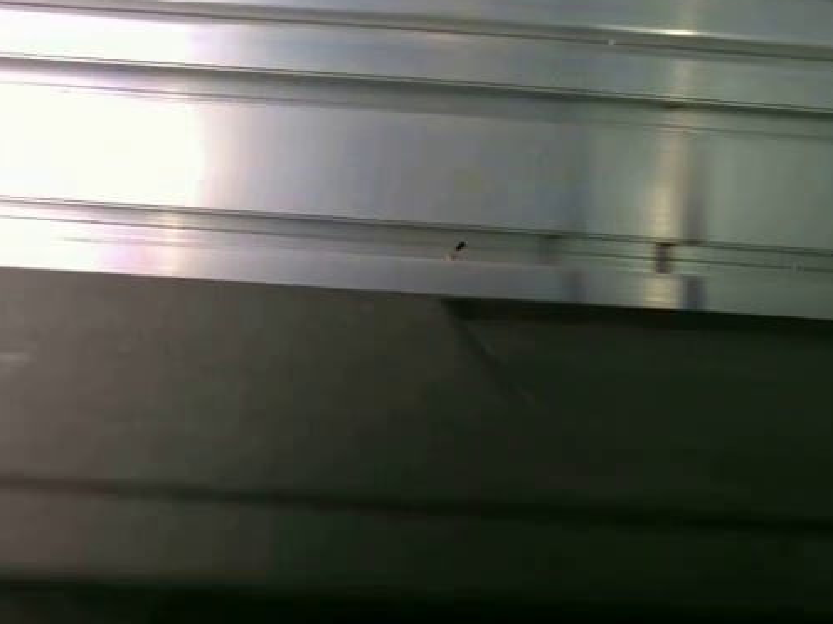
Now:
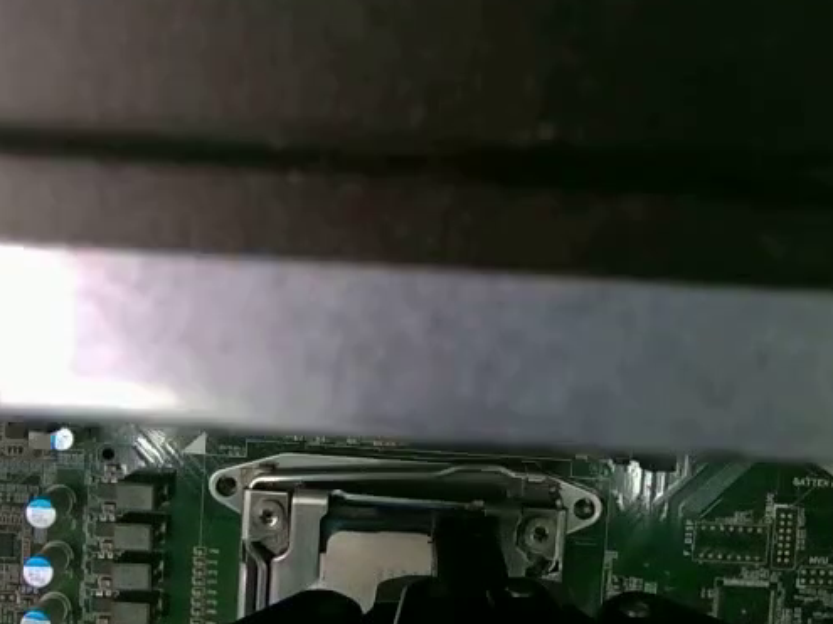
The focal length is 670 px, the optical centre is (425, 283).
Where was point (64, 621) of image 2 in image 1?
out of view
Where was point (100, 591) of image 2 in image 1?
out of view
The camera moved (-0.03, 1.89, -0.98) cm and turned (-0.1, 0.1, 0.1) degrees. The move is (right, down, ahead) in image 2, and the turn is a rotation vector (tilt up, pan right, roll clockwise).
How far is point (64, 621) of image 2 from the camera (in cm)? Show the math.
Match in image 1: out of view, so can't triangulate
Depth by eye ≈ 17.6 cm
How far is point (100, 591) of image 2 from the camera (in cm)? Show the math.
Match in image 1: out of view, so can't triangulate
Depth by eye ≈ 17.7 cm
